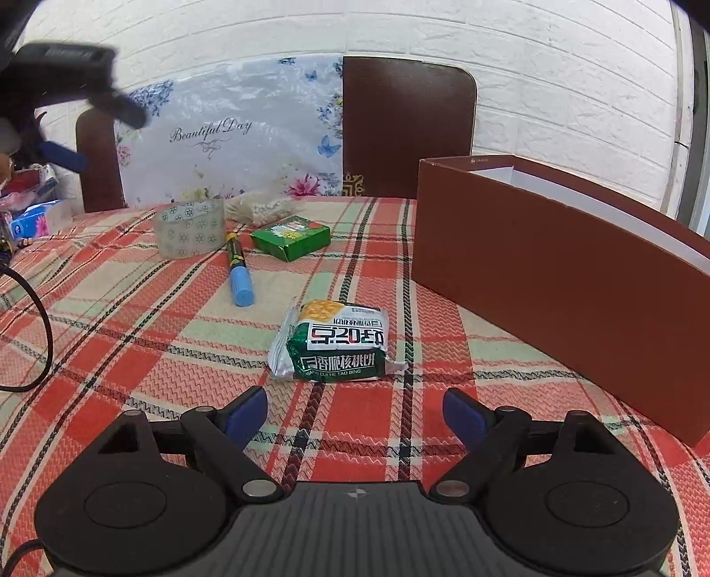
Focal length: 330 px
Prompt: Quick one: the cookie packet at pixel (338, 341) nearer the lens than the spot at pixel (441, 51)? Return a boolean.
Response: true

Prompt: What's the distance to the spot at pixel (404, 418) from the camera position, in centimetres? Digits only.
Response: 16.5

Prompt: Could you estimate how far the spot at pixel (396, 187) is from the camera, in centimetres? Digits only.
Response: 51.4

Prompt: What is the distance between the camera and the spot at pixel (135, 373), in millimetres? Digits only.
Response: 176

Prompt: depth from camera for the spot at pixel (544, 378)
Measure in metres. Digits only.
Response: 0.186

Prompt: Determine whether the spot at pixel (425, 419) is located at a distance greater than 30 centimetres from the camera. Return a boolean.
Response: false

